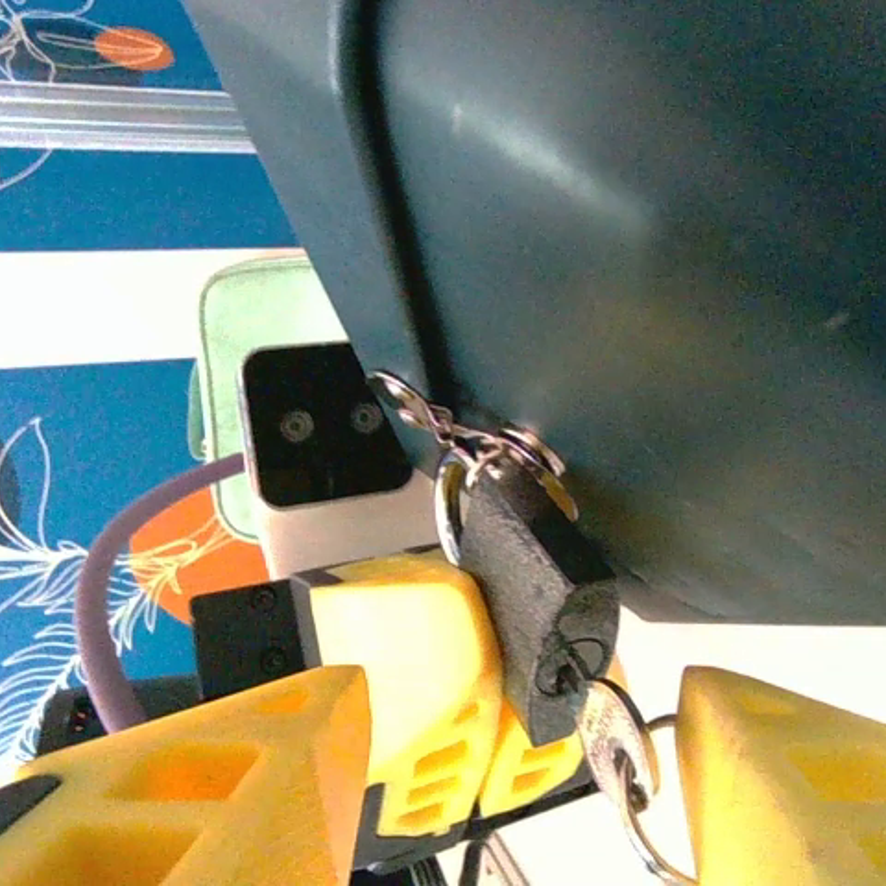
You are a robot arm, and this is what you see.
What's the left-right, up-down, front-back correction to get the jaws on the black padlock located at (538,573), in millimeters?
Answer: Right: 2 millimetres, then up: 11 millimetres, then forward: 13 millimetres.
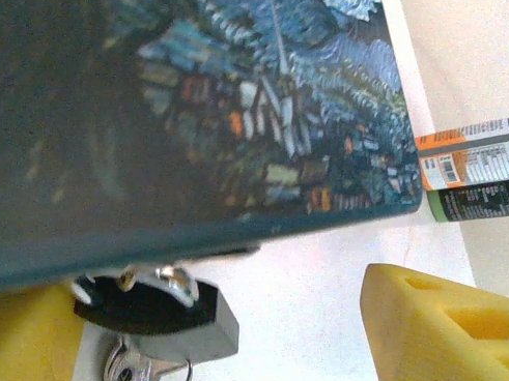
What's the left-right, up-down, front-back correction to get the jaws on the padlock located at (164,317), in millimeters?
Answer: Left: 13 millimetres, then down: 1 millimetre, then back: 8 millimetres.
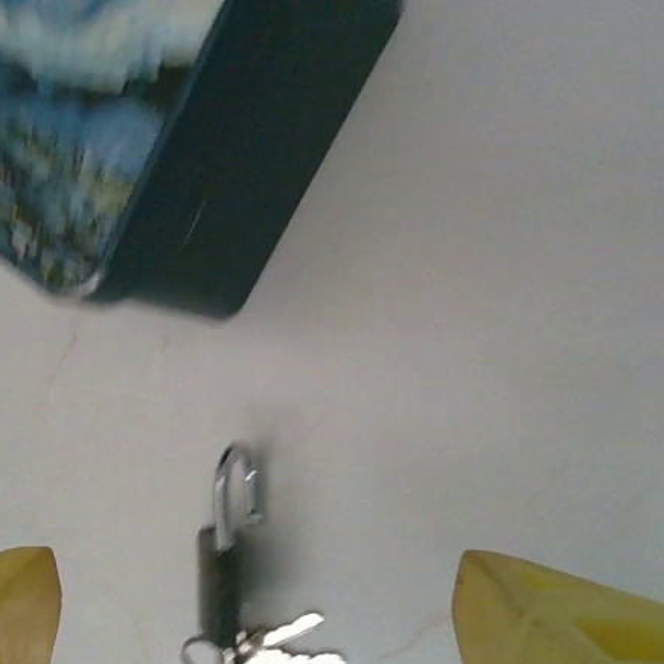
What's the left-right, up-down, front-back correction to get the jaws on the key located at (273,661)?
a) right: 6 millimetres, then up: 101 millimetres, then forward: 62 millimetres
b) right: 6 millimetres, then down: 101 millimetres, then forward: 62 millimetres
Answer: b)
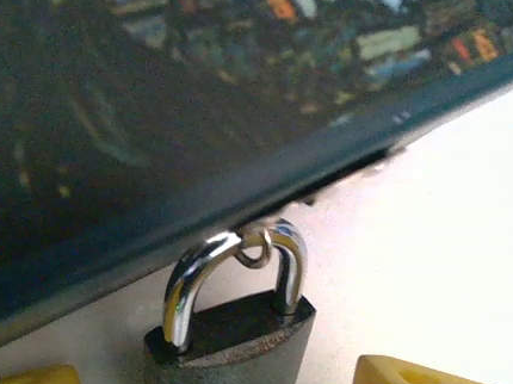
What's the left-right, up-down, front-back correction to get the jaws on the padlock located at (227,369), in millimeters?
Answer: Right: 2 millimetres, then up: 11 millimetres, then back: 8 millimetres.
